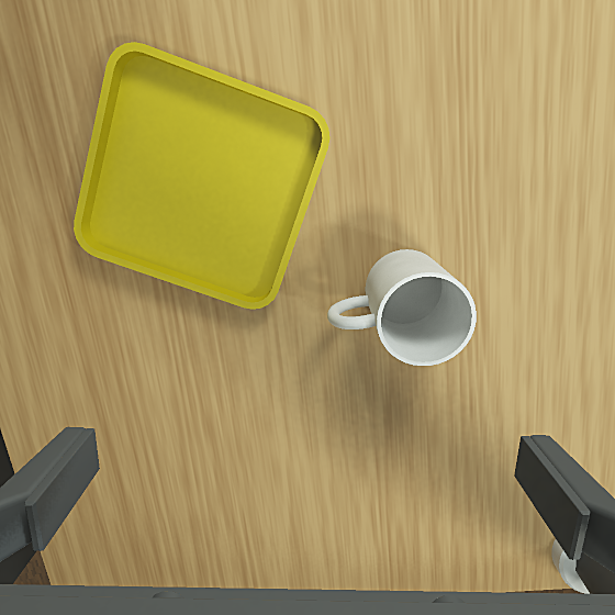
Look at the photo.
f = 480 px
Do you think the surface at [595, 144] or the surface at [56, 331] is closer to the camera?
the surface at [595, 144]
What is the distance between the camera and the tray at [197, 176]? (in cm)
41.4 centimeters
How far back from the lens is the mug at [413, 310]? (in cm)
44.3 centimeters
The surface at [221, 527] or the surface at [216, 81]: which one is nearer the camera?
the surface at [216, 81]
